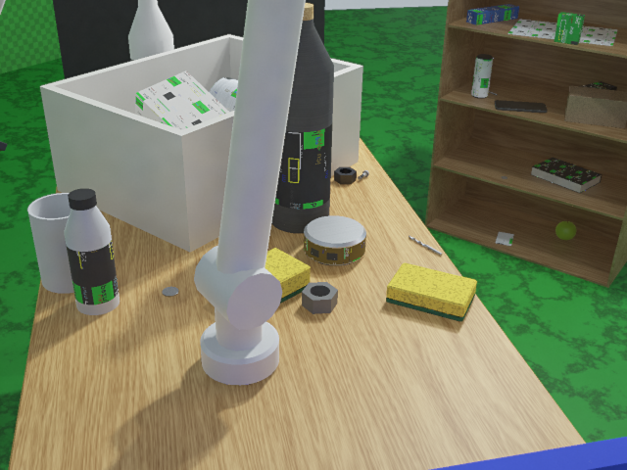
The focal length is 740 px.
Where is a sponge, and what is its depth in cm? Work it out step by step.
Position in the image: (431, 292)
Edge pixels: (390, 281), (471, 301)
Apparent size = √((471 - 390)² + (301 - 281)²) = 83 px
Real size ≈ 10.0 cm
Depth = focal length · real size / apparent size = 740 · 10.0 / 83 = 89.2 cm
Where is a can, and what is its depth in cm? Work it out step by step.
Position in the image: (334, 240)
Edge pixels: (304, 240), (365, 240)
Apparent size = 365 - 304 = 61 px
Real size ≈ 8.2 cm
Depth = focal length · real size / apparent size = 740 · 8.2 / 61 = 99.5 cm
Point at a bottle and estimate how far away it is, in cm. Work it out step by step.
Position in the image: (90, 255)
Edge pixels: (80, 189), (100, 313)
Apparent size = √((100 - 80)² + (313 - 189)²) = 126 px
Real size ≈ 15.2 cm
Depth = focal length · real size / apparent size = 740 · 15.2 / 126 = 89.3 cm
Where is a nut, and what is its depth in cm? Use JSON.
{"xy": [345, 175], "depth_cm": 119.9}
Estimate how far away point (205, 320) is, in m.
0.875
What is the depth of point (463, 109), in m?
2.596
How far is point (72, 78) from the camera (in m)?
1.120
